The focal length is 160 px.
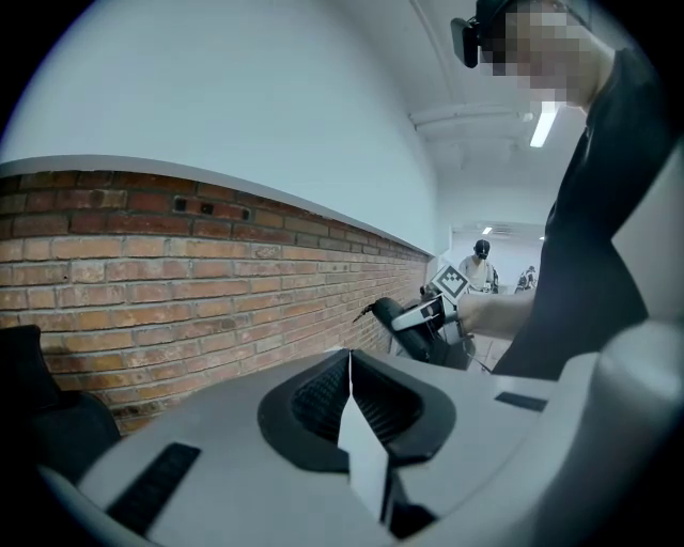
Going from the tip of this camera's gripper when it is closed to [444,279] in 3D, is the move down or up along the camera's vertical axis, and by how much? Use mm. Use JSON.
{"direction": "up", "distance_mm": 40}

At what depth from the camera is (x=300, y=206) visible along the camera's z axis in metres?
0.550

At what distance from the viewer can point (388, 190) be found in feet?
3.034

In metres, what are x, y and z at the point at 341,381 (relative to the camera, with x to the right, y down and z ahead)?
(-0.002, 0.071, 0.093)

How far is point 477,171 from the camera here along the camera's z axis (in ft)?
7.589

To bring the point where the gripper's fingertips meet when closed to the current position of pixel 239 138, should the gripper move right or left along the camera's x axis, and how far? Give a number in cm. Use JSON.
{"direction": "left", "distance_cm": 26.2}

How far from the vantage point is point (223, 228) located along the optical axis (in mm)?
409

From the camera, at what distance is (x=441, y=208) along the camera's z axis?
2708mm

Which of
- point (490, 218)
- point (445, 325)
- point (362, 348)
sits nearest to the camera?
point (445, 325)

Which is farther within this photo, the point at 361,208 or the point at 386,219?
the point at 386,219

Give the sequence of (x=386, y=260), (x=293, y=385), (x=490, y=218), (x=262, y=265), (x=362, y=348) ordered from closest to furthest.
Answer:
(x=293, y=385) < (x=262, y=265) < (x=362, y=348) < (x=386, y=260) < (x=490, y=218)

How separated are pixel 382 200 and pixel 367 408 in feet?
3.103

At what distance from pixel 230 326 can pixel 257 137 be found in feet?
1.841

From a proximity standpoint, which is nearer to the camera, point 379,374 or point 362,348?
point 379,374

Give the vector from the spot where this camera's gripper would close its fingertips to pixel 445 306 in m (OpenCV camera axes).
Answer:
(0.186, 0.011, 0.171)

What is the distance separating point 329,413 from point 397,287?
1.617 metres

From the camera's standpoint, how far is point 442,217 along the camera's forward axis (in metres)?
2.710

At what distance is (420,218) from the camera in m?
1.606

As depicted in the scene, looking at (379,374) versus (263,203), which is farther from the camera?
(263,203)

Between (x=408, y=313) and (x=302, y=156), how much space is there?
53.0cm

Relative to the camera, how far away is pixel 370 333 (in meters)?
1.234

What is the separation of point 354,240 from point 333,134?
556 mm

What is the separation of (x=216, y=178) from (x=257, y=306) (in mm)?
411

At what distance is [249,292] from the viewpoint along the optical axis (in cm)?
49.5

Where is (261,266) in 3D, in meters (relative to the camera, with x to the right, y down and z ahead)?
(-0.290, -0.022, 0.522)

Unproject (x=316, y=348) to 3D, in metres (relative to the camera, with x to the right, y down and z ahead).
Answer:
(-0.144, 0.391, 0.775)

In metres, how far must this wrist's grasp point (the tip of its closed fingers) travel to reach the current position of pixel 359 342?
1.107
